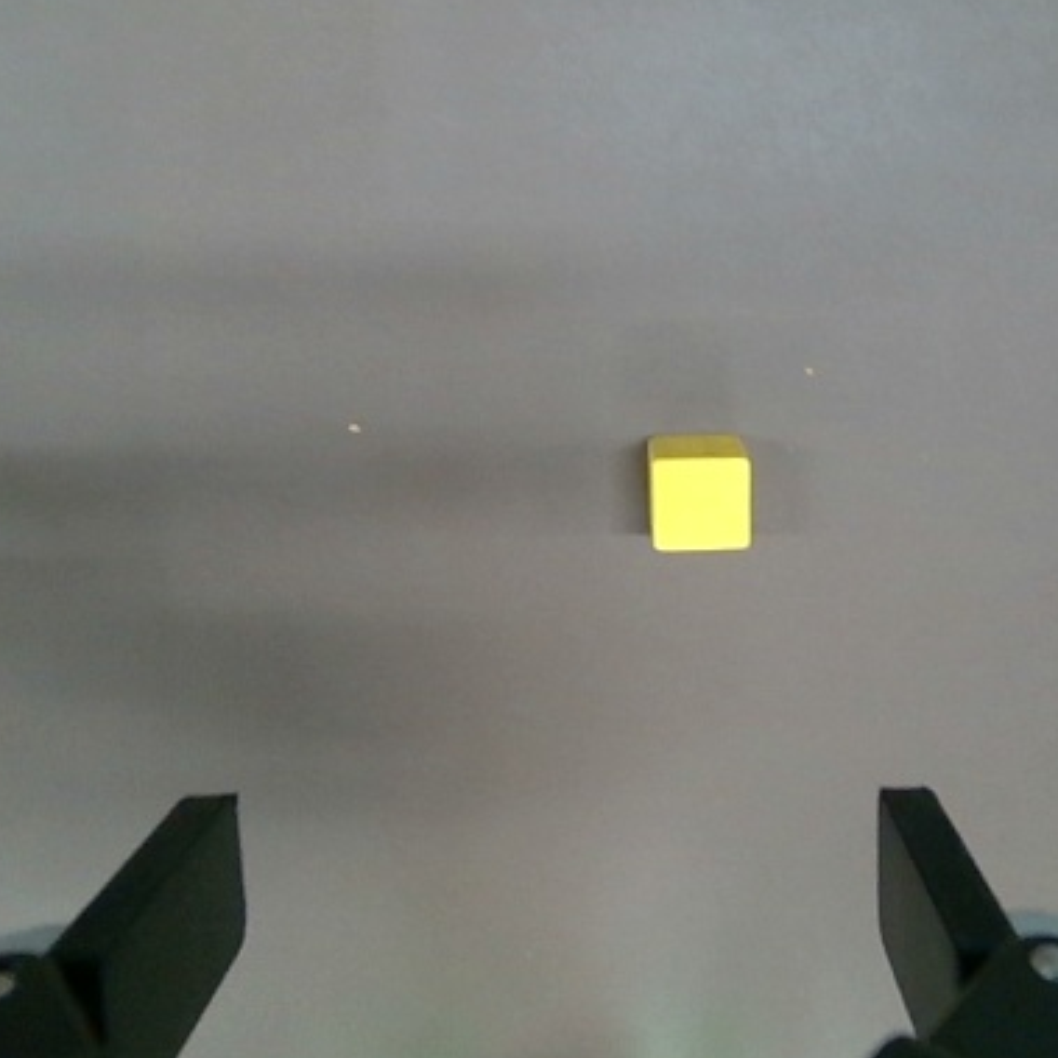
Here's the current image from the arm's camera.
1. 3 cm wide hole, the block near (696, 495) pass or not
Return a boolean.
False
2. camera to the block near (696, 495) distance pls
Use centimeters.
54.7 cm.
